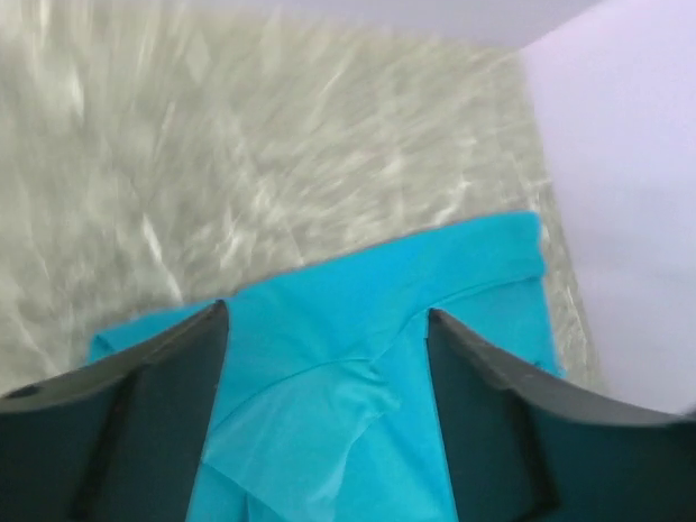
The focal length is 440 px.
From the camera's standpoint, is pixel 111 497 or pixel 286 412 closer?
pixel 111 497

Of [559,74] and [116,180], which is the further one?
[559,74]

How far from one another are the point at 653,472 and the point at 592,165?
763mm

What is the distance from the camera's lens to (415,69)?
1.745 ft

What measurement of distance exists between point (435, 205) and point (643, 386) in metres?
0.51

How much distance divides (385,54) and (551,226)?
1.286 feet

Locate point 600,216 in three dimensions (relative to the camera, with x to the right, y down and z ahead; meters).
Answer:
(0.405, -0.072, 0.705)

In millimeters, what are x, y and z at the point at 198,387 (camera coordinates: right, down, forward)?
(-41, 35, 120)

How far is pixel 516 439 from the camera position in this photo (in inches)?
2.89

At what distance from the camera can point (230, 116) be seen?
361 millimetres

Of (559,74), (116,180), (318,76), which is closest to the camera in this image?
(116,180)

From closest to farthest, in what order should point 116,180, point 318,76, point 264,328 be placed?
1. point 116,180
2. point 264,328
3. point 318,76

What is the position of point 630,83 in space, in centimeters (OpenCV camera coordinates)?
(41.3, -25.9, 64.1)

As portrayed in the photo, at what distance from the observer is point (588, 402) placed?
0.239 feet

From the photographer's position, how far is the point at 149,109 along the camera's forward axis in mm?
319

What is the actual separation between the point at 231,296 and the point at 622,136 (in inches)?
25.03

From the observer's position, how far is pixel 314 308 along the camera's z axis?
377 mm

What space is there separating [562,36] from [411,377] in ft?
1.96

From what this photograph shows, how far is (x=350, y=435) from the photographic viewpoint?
1.268 feet

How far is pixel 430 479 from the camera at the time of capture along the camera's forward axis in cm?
43.7

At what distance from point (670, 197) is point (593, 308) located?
210 millimetres

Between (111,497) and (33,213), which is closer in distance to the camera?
(111,497)

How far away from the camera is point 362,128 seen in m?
0.46
